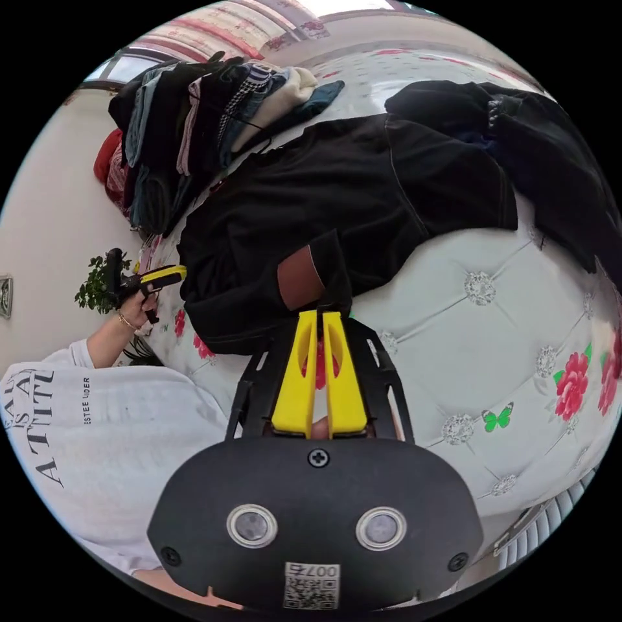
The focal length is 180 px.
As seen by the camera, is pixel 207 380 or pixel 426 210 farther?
pixel 207 380

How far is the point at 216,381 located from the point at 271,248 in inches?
10.10

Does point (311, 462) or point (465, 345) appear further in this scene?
point (465, 345)

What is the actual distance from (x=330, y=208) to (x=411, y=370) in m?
0.215

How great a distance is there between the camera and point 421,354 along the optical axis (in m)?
0.155

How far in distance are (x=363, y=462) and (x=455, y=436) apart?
16.8cm

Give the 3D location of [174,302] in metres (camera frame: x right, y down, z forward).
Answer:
(-0.441, -0.048, 0.482)

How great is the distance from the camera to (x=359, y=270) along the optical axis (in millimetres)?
186

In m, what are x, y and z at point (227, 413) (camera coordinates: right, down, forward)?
(-0.151, 0.171, 0.275)

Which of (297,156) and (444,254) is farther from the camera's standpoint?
(297,156)

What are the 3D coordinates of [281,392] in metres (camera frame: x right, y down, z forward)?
(-0.013, 0.031, 0.070)

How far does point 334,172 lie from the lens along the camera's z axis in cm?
21.2

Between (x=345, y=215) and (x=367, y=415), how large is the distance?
21.9 centimetres

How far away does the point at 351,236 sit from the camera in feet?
0.602

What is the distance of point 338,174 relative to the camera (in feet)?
0.685

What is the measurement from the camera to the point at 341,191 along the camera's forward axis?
0.210 m

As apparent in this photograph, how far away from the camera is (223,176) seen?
1.523 feet

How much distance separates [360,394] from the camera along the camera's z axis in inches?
2.73

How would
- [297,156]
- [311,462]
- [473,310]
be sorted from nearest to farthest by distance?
[311,462], [473,310], [297,156]

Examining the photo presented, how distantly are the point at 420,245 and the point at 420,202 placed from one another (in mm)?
57

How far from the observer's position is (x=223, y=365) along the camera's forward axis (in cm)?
29.6

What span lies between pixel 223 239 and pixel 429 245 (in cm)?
36.1

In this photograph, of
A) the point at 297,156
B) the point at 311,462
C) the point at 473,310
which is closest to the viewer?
the point at 311,462
